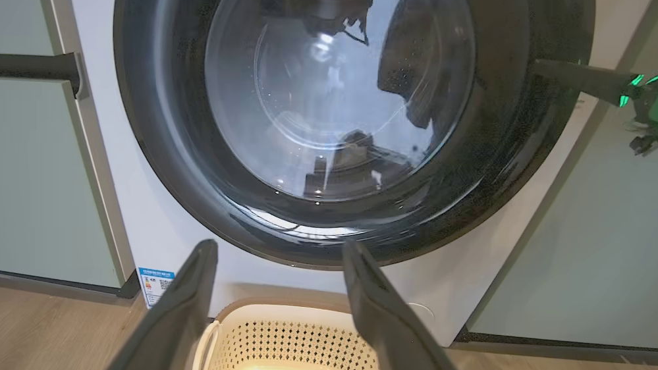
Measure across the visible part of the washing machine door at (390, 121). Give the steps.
True span ~ 48.0 cm
Edge pixels: (130, 121), (565, 121)
Span in pixels = 565 - 130 = 435 px
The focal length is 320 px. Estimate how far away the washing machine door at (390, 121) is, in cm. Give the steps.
Distance = focal length * true span / span in pixels = 320 * 48.0 / 435 = 35.3 cm
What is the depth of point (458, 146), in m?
0.375
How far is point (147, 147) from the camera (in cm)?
40.5
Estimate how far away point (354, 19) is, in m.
0.347
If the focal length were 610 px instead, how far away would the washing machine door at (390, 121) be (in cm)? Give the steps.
Distance = focal length * true span / span in pixels = 610 * 48.0 / 435 = 67.3 cm
